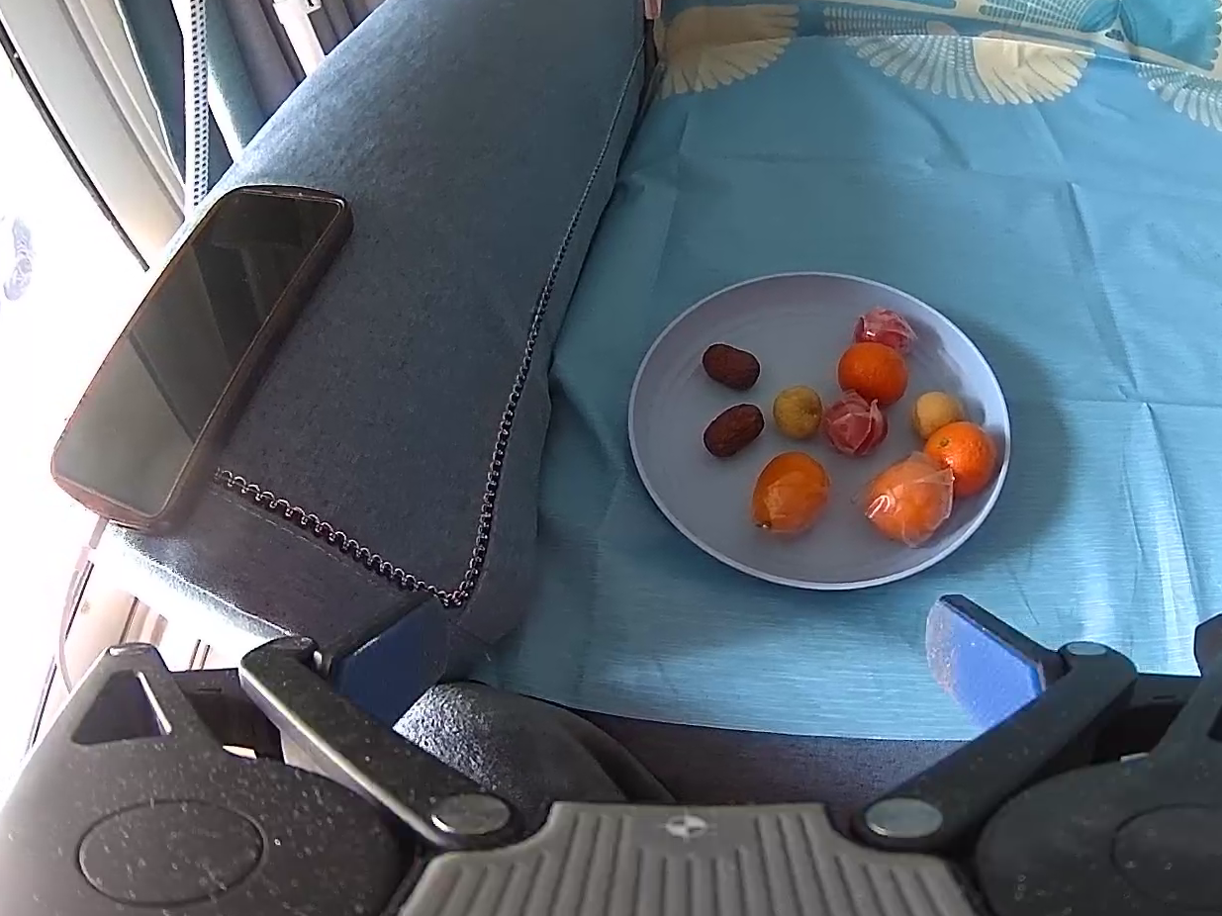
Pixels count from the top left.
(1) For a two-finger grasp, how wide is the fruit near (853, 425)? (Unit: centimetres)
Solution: 3.2 cm.
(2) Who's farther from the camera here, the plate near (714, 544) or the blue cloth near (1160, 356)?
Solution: The blue cloth.
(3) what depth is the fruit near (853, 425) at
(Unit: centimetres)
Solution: 37.0 cm.
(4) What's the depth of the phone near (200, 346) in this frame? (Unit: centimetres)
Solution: 24.2 cm.
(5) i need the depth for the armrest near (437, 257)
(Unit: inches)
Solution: 12.8 in.
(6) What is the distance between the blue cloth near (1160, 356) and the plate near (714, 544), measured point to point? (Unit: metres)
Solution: 0.318 m.
